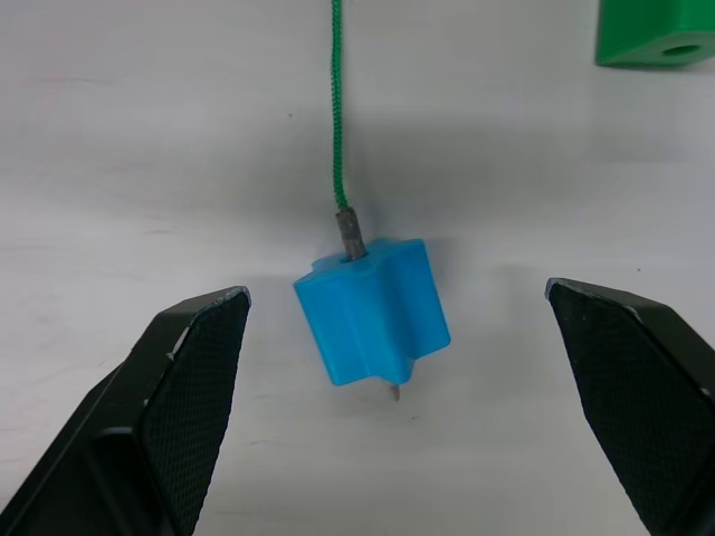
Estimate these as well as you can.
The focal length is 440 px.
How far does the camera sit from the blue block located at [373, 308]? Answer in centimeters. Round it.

about 10 centimetres

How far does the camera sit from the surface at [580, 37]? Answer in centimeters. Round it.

about 12 centimetres

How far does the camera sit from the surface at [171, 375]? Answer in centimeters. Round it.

about 6 centimetres

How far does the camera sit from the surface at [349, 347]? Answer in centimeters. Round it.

about 10 centimetres

